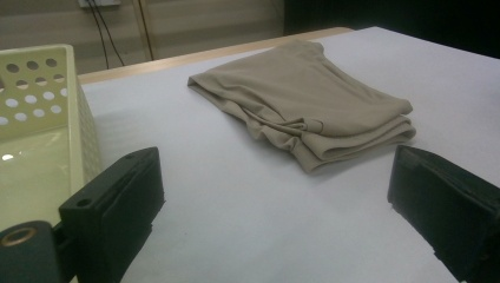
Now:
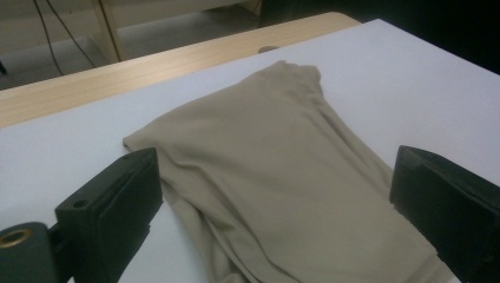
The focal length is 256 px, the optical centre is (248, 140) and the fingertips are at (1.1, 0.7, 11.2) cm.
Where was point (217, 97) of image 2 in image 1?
[250, 57]
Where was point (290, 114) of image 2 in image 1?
[301, 66]
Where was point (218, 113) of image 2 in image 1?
[251, 65]
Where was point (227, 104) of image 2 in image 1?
[256, 60]
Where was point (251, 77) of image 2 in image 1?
[273, 49]
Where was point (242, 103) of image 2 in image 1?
[267, 60]
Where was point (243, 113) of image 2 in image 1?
[268, 65]
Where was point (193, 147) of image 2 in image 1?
[235, 77]
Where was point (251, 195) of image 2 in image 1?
[274, 98]
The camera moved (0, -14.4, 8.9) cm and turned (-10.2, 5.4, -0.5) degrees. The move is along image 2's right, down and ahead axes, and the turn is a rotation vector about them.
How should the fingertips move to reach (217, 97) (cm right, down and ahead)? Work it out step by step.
Match in image 1: (250, 57)
Lens distortion: small
Corrected for the turn = (250, 57) rotated by (10.2, -5.4, 0.5) degrees = (226, 2)
Parallax in y = 2 - 97 = -95 px
Pixels from centre = 2 - 140 = -138 px
Depth = (focal length × move down - pixels from centre × move ahead) / parallax = (256 × (-14.4) - (-138) × 8.9) / (-95) = (-3686.4 - (-1228.2)) / (-95) = -2458.2 / (-95) = 25.9 cm
Right of the camera = (x - centre x) × depth / focal length = (217 - 248) × 25.9 / 256 = -3.1 cm
Down from the camera = (y - centre y) × depth / focal length = (97 - 140) × 25.9 / 256 = -4.4 cm
From the fingertips = (right, down, depth) - fingertips = (-3.1, -4.4, 25.9) - (1.1, 0.7, 11.2) = (-4.2, -5.1, 14.7) cm
Would the fingertips close on that exact spot? no
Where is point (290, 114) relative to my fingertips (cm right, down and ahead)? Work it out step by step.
Match in image 1: (301, 66)
Lens distortion: small
Corrected for the turn = (301, 66) rotated by (10.2, -5.4, 0.5) degrees = (280, 15)
Parallax in y = 15 - 114 = -99 px
Pixels from centre = 15 - 140 = -125 px
Depth = (focal length × move down - pixels from centre × move ahead) / parallax = (256 × (-14.4) - (-125) × 8.9) / (-99) = (-3686.4 - (-1112.5)) / (-99) = -2573.9 / (-99) = 26.0 cm
Right of the camera = (x - centre x) × depth / focal length = (290 - 248) × 26.0 / 256 = 4.3 cm
Down from the camera = (y - centre y) × depth / focal length = (114 - 140) × 26.0 / 256 = -2.6 cm
From the fingertips = (right, down, depth) - fingertips = (4.3, -2.6, 26.0) - (1.1, 0.7, 11.2) = (3.2, -3.3, 14.8) cm
Would the fingertips close on that exact spot? no
